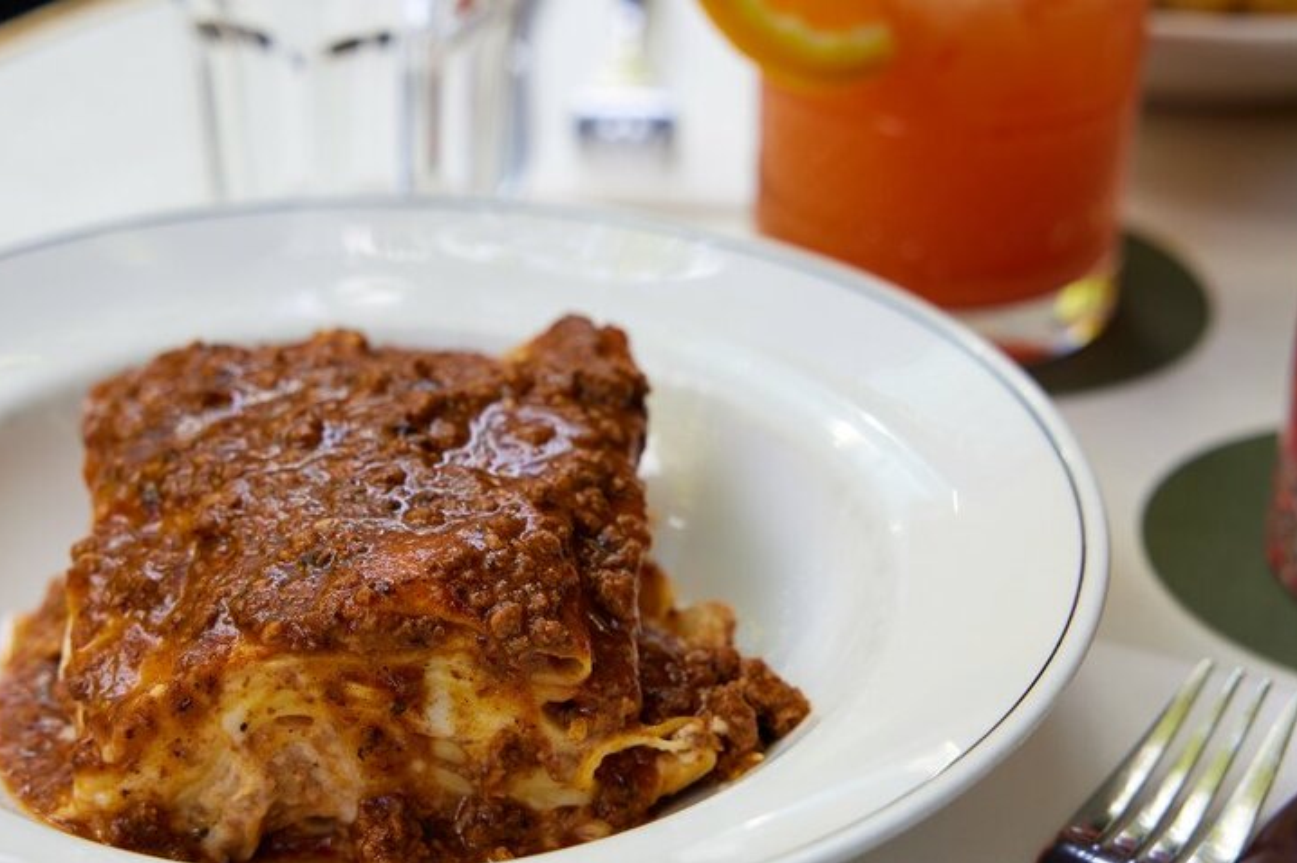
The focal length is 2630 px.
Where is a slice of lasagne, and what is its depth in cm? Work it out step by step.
Pixel: (374, 614)
Opposite edges: (20, 629), (721, 607)
Span in pixels = √((721 − 20)² + (629 − 607)²) = 701 px
Physical span ≈ 12.5 cm
Distance from the camera = focal length × physical span / span in pixels = 2630 × 12.5 / 701 = 46.9 cm
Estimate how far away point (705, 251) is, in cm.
57.8
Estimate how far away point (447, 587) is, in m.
0.45
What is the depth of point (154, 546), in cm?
49.3
